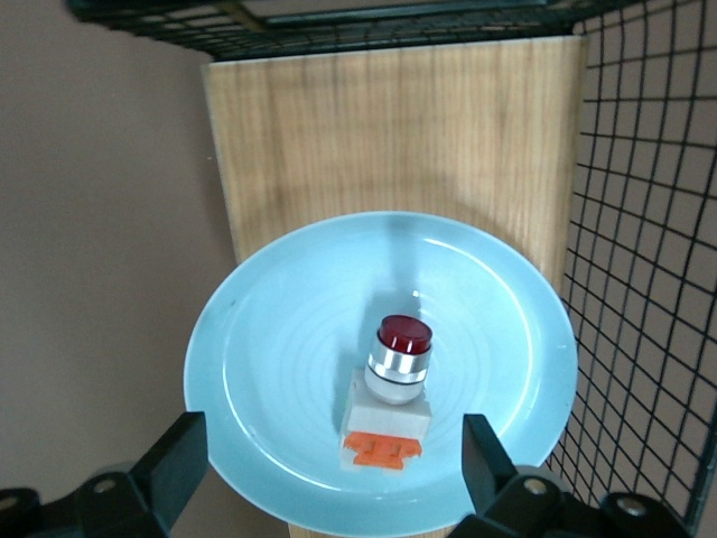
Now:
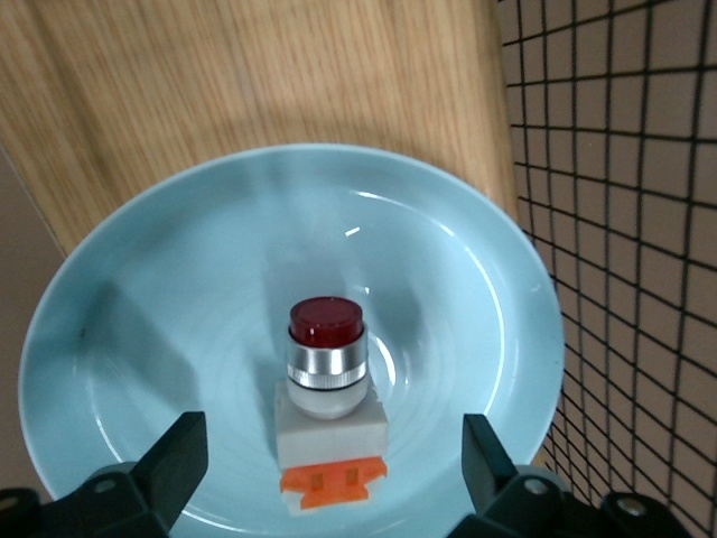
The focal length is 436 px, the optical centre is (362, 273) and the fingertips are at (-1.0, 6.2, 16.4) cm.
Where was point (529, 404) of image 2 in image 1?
[538, 432]
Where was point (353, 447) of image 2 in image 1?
[402, 429]
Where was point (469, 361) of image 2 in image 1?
[499, 387]
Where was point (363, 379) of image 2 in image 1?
[421, 382]
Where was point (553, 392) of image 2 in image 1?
[559, 427]
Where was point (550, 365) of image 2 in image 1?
[561, 406]
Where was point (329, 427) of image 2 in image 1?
[389, 409]
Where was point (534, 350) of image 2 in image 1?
[551, 391]
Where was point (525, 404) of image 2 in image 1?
[535, 432]
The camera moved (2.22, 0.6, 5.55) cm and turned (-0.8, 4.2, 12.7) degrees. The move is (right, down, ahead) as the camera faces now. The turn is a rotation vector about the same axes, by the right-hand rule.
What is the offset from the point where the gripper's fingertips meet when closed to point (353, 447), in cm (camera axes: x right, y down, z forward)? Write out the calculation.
Match in image 1: (402, 429)
Lens distortion: small
With the camera's turn undone = (402, 429) rotated by (0.8, -4.2, -12.7) degrees = (402, 412)
Disparity in x = 402 - 353 = 49 px
Pixels from centre = 402 - 362 = 40 px
Depth = (focal length · move right - pixels from centre · move ahead) / disparity = (436 · 2.22 - 40 · 5.55) / 49 = (967.92 - 222) / 49 = 745.92 / 49 = 15.2 cm
Right of the camera = (x - centre x) · depth / focal length = (353 - 362) · 15.2 / 436 = -0.3 cm
Down from the camera = (y - centre y) · depth / focal length = (447 - 273) · 15.2 / 436 = 6.1 cm
From the fingertips = (right, down, depth) - fingertips = (-0.3, 6.1, 15.2) - (-1.0, 6.2, 16.4) = (0.7, -0.1, -1.2) cm
Would closing now pinch that exact spot? yes
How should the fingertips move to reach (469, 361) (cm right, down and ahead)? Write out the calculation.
Match in image 1: (499, 387)
Lens distortion: small, but the shift is too small to rely on once the turn is undone
Depth ≈ 17.7 cm
Right of the camera = (x - centre x) · depth / focal length = (469 - 362) · 17.7 / 436 = 4.3 cm
Down from the camera = (y - centre y) · depth / focal length = (361 - 273) · 17.7 / 436 = 3.6 cm
From the fingertips = (right, down, depth) - fingertips = (4.3, 3.6, 17.7) - (-1.0, 6.2, 16.4) = (5.3, -2.6, 1.3) cm
Would closing now pinch that exact spot? no
